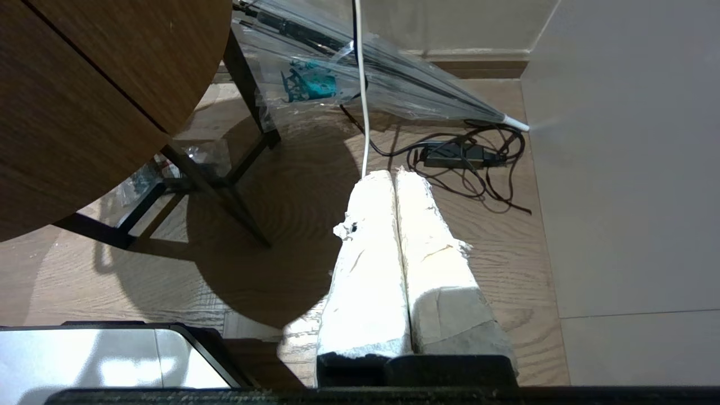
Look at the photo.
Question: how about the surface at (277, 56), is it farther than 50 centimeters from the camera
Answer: yes

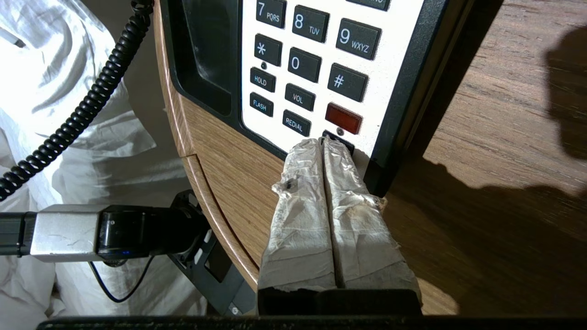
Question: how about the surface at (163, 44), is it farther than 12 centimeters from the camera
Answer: yes

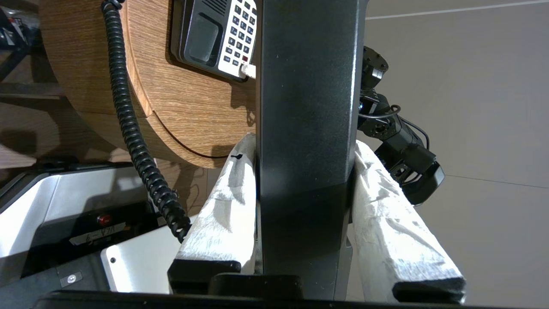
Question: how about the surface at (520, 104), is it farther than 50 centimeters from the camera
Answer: yes

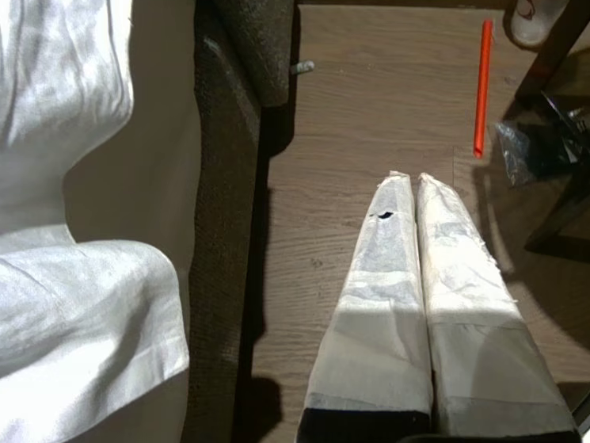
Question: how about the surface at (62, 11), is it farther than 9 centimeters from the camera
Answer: yes

